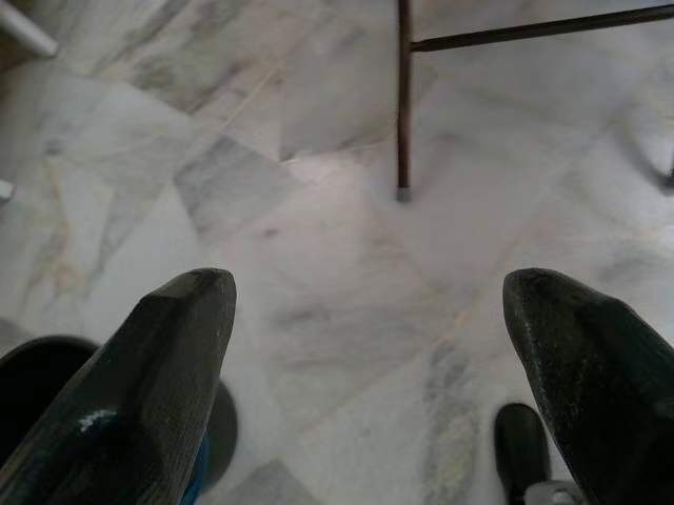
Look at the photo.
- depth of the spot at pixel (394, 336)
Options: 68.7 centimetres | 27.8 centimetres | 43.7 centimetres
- 68.7 centimetres
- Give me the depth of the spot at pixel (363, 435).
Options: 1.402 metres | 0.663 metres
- 0.663 metres
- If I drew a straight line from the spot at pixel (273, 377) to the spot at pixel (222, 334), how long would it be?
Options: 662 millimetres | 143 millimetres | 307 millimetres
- 662 millimetres
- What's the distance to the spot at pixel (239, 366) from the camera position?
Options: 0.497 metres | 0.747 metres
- 0.747 metres
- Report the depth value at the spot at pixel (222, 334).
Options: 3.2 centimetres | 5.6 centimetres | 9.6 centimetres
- 9.6 centimetres
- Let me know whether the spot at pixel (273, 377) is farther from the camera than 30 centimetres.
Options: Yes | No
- Yes
